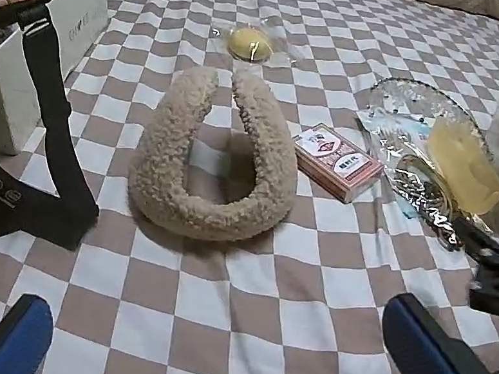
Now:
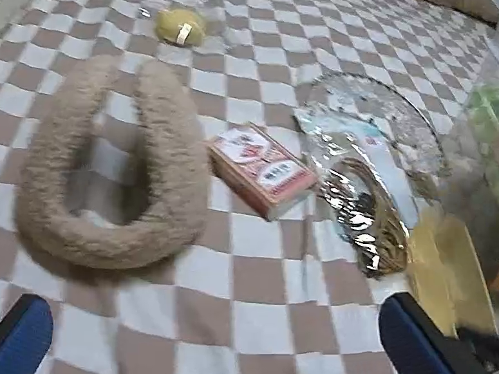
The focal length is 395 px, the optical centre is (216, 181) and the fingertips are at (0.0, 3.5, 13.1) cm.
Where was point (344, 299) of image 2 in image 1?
[412, 265]
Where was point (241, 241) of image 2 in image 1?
[323, 219]
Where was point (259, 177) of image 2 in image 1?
[335, 167]
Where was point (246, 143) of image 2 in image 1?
[321, 140]
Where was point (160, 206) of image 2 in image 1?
[265, 185]
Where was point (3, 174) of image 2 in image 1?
[112, 169]
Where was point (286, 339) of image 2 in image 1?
[368, 296]
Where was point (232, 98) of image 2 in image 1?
[302, 104]
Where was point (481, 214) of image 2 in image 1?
out of view
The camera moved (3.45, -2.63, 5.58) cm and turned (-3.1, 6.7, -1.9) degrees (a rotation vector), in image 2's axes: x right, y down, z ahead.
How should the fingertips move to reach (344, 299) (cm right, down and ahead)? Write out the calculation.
In image 1: (412, 265)
Lens distortion: noticeable, but triangulation still works here
Corrected for the turn = (412, 265) rotated by (3.1, -6.7, 1.9) degrees = (353, 245)
Disparity in y = 245 - 299 = -54 px
Pixels from centre = 245 - 181 = 64 px
Depth = (focal length * move down - pixels from centre * move ahead) / disparity = (395 * (-2.63) - 64 * 5.58) / (-54) = (-1038.85 - 357.12) / (-54) = -1395.97 / (-54) = 25.9 cm
Right of the camera ≈ 9.0 cm
Down from the camera ≈ 8.4 cm
Offset = (right, down, depth) - fingertips = (9.0, 8.4, 25.9) - (0.0, 3.5, 13.1) = (9.0, 4.9, 12.8) cm
Between the fingers? no
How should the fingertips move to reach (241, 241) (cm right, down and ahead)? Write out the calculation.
In image 1: (323, 219)
Lens distortion: small
Corrected for the turn = (323, 219) rotated by (3.1, -6.7, 1.9) degrees = (273, 200)
Disparity in y = 200 - 241 = -41 px
Pixels from centre = 200 - 181 = 19 px
Depth = (focal length * move down - pixels from centre * move ahead) / disparity = (395 * (-2.63) - 19 * 5.58) / (-41) = (-1038.85 - 106.02) / (-41) = -1144.87 / (-41) = 27.9 cm
Right of the camera = (x - centre x) * depth / focal length = (241 - 216) * 27.9 / 395 = 1.8 cm
Down from the camera = (y - centre y) * depth / focal length = (241 - 181) * 27.9 / 395 = 4.2 cm
Offset = (right, down, depth) - fingertips = (1.8, 4.2, 27.9) - (0.0, 3.5, 13.1) = (1.8, 0.7, 14.8) cm
Between the fingers? no
